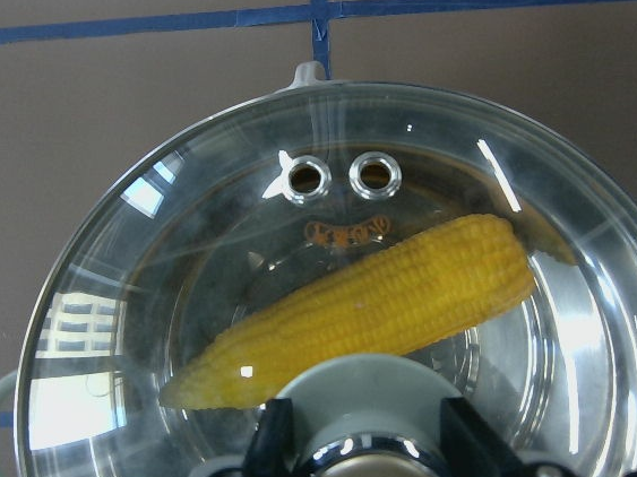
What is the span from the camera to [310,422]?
14.7cm

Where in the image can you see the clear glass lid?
(134, 254)

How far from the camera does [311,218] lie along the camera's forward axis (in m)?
0.26

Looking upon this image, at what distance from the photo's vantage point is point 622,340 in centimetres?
19.9

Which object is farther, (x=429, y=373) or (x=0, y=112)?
(x=0, y=112)

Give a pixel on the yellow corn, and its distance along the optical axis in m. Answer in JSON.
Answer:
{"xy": [382, 298], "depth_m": 0.225}

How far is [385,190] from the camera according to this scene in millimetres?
240

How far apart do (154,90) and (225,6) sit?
2.64 inches

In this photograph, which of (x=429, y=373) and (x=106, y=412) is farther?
(x=106, y=412)

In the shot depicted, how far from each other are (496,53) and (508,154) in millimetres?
145

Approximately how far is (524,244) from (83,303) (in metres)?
0.18

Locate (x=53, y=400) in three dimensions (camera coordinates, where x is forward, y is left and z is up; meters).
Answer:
(0.195, 0.097, -0.060)

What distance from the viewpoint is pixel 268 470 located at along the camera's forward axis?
11.6 centimetres

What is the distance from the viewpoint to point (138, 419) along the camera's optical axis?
224 millimetres

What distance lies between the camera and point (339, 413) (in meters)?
0.15

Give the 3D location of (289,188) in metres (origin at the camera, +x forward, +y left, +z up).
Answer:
(0.231, 0.013, 0.022)

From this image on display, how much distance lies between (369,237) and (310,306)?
2.01 inches

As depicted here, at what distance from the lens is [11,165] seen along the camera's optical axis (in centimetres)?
32.4

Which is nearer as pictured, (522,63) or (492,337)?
(492,337)
